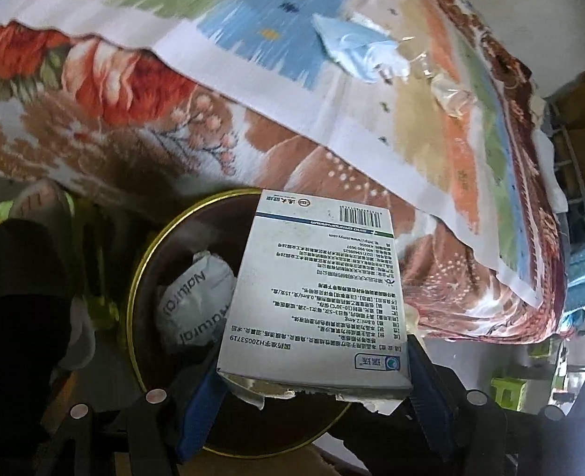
Is pixel <204, 143> less than 9 cm away from where the picture was taken? (yes/no) -> No.
Can you tell how far the mask at <358, 52> is from the camera (centimeters)? -> 25.0
how far is the dark gold-rimmed bin at <137, 288> from the crumpled white wrapper at <192, 301> in real life
Use centimeters. -> 20.3
Which sits in front relative to the camera, the dark gold-rimmed bin at <137, 288> or the wrap at <450, 91>? -> dark gold-rimmed bin
If I'm looking through this camera, how far away is the white medicine box at <316, 288> (centimeters)? -> 11.2
how far is the mask at <358, 52> from pixel <379, 189> in real life
Use centimeters. -> 15.2
From where the camera is, is pixel <302, 414> the more distant one compared to the crumpled white wrapper at <192, 301>? (yes/no) -> No.
